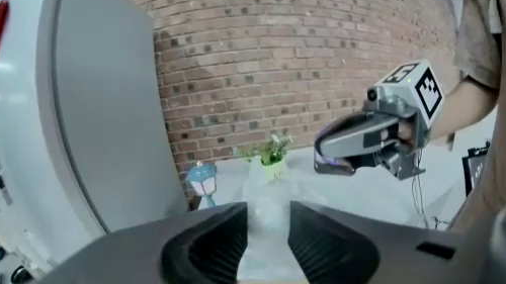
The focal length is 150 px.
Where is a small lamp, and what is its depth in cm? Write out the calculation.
Location: (200, 176)
Edge pixels: (189, 183), (216, 183)
Apparent span = 216 − 189 = 27 px
Real span ≈ 6.3 cm
Depth = focal length × real span ÷ apparent span = 150 × 6.3 ÷ 27 = 35.0 cm
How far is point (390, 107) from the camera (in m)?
0.167
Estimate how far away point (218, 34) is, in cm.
64.0
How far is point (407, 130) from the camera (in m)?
0.156
